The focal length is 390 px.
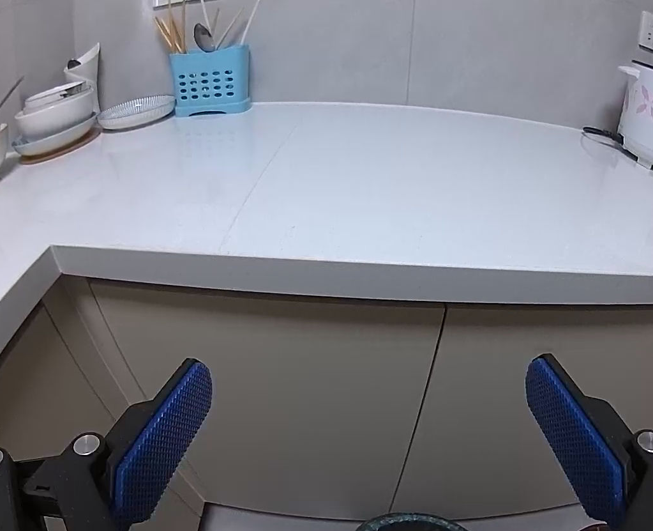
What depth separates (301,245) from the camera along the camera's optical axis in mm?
336

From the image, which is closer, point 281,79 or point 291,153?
point 291,153

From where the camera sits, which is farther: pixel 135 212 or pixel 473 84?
pixel 473 84

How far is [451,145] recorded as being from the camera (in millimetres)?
556

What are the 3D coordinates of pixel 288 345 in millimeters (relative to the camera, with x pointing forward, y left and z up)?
(406, 40, -83)

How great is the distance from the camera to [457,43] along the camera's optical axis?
2.154 feet

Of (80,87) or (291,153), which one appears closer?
(291,153)

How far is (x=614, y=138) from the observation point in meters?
0.61

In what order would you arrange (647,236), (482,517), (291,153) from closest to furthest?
(647,236), (291,153), (482,517)

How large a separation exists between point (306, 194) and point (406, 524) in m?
0.65

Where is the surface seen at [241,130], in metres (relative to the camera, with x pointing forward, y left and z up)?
(0.624, 0.146, 0.224)

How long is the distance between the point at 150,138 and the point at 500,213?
0.58m

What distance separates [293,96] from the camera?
30.11 inches

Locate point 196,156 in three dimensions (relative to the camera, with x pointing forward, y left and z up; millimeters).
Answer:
(527, 189, 153)

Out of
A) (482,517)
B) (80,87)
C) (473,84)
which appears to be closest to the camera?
(80,87)

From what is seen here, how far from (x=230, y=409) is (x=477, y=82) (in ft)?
2.44

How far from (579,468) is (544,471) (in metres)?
0.68

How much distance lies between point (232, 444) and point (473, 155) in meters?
0.58

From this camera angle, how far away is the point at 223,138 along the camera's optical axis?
23.22 inches

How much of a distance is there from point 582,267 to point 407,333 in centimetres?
18.2

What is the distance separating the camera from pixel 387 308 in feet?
1.19

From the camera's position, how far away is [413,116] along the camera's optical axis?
68.4 cm

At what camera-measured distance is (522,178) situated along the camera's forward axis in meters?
0.46
